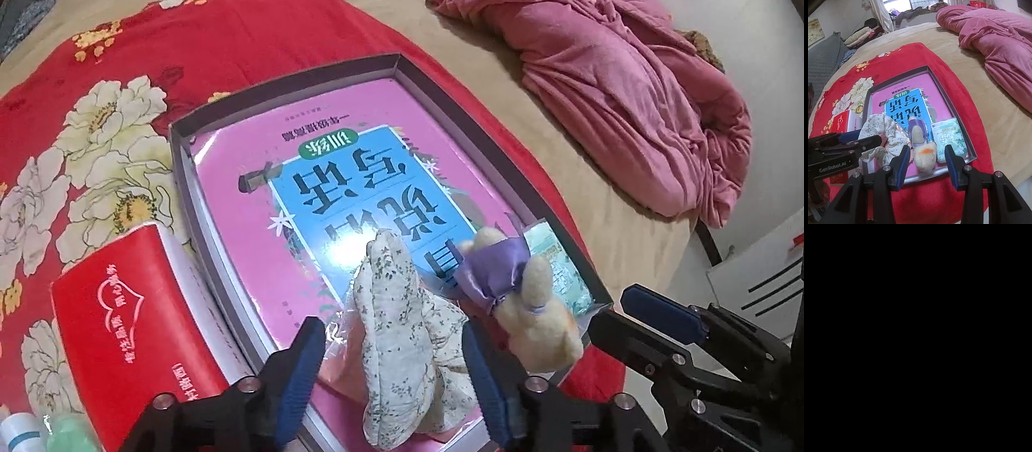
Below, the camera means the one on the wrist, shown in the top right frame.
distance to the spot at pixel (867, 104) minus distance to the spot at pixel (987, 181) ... 25.5 centimeters
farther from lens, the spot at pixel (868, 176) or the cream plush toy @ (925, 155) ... The cream plush toy @ (925, 155)
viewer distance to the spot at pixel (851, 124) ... 21.1 centimeters
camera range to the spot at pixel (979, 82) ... 27.6 centimeters
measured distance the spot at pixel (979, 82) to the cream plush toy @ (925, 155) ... 26.8 centimeters
